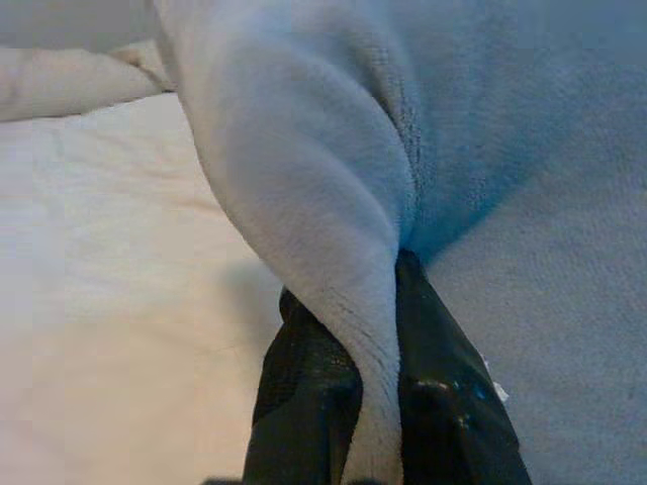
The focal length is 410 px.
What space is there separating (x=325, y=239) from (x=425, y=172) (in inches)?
1.39

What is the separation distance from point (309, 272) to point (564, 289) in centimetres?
5.7

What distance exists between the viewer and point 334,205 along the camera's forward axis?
6.8cm

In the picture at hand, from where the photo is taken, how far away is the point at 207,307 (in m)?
0.363

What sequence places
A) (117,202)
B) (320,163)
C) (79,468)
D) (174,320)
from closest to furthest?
(320,163) < (79,468) < (174,320) < (117,202)

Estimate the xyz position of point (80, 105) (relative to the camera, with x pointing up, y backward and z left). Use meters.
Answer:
(0.288, -0.856, 0.514)

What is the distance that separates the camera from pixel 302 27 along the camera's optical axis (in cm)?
8.4

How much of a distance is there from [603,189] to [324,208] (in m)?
0.064

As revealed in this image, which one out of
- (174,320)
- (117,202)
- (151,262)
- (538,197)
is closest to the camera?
(538,197)

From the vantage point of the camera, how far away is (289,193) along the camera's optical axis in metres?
0.068

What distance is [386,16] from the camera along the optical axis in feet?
0.280

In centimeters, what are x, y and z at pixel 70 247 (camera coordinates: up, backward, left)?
(-0.4, -44.3, 27.6)

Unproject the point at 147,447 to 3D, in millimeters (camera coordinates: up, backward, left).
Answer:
(-129, -262, 114)

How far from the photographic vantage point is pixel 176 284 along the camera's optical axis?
0.390m

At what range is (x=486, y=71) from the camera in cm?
8.9

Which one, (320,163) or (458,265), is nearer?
(320,163)

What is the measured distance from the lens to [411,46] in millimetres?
86

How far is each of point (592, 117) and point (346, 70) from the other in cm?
5.4

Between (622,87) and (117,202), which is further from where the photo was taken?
(117,202)

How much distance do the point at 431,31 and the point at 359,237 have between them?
2.01 inches

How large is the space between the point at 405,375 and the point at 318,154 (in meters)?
0.039

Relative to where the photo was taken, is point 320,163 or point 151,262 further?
point 151,262

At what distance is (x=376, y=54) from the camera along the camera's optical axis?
8.3 cm
